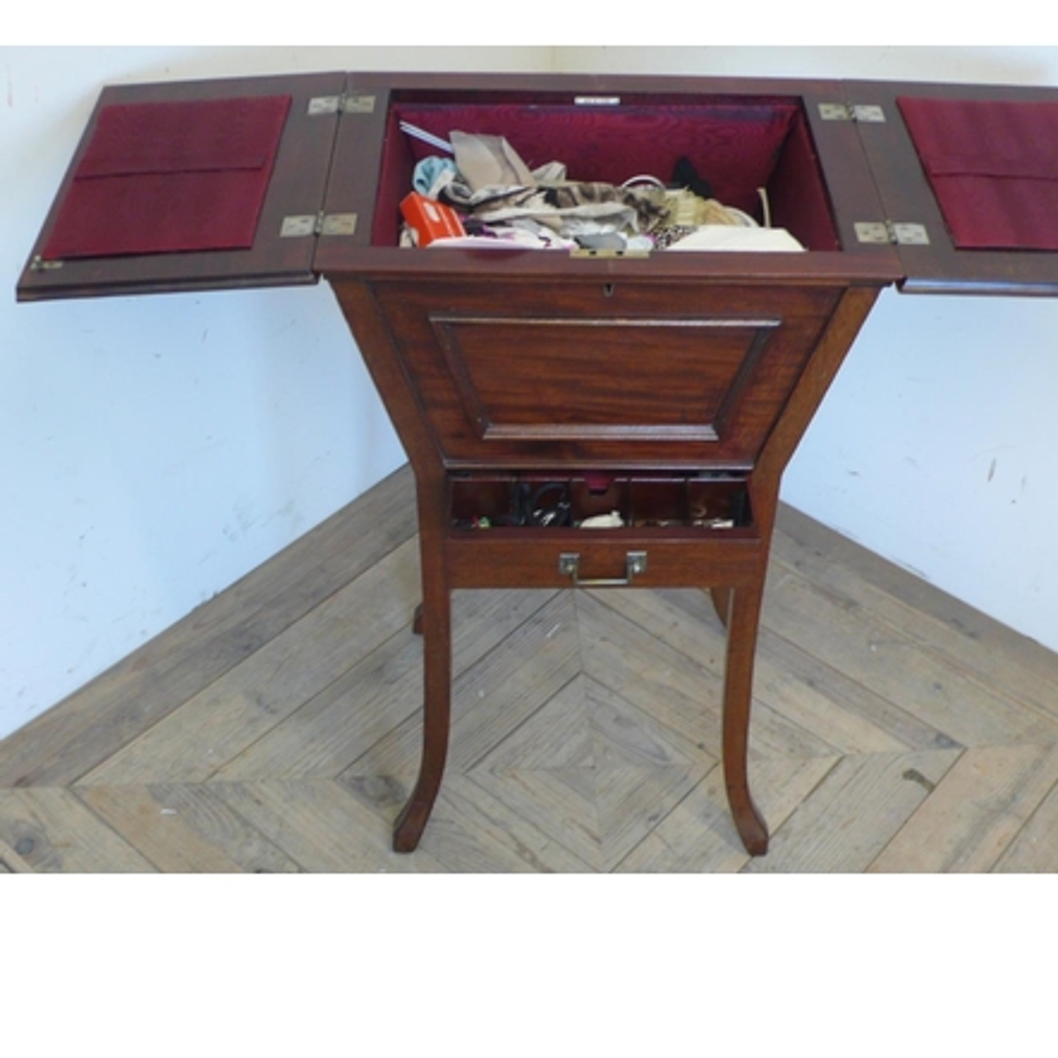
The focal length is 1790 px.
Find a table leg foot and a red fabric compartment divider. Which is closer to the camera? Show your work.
Table leg foot: pixel (743, 714), depth ~ 180.8 cm
Red fabric compartment divider: pixel (1023, 178), depth ~ 161.6 cm
Compare the depths: 161.6 < 180.8
Answer: red fabric compartment divider
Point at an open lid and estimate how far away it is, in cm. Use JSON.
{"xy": [1006, 195], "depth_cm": 159.6}
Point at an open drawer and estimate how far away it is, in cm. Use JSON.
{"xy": [599, 503], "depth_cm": 180.0}
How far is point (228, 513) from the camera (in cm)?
213.6
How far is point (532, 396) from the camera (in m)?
1.609
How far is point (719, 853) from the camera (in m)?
1.915
